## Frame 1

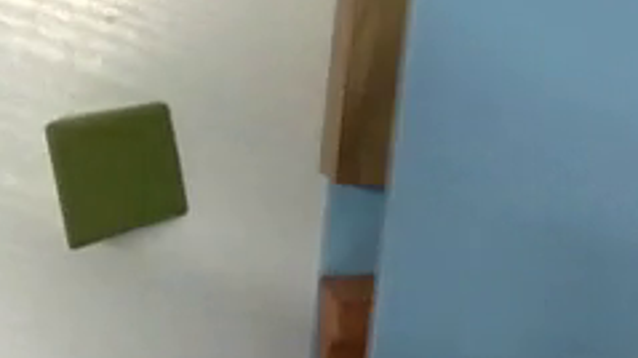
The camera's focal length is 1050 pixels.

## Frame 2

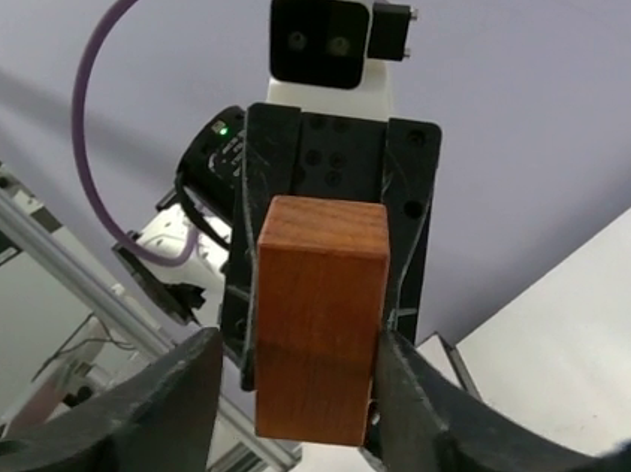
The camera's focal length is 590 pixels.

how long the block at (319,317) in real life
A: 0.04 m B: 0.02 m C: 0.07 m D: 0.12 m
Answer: C
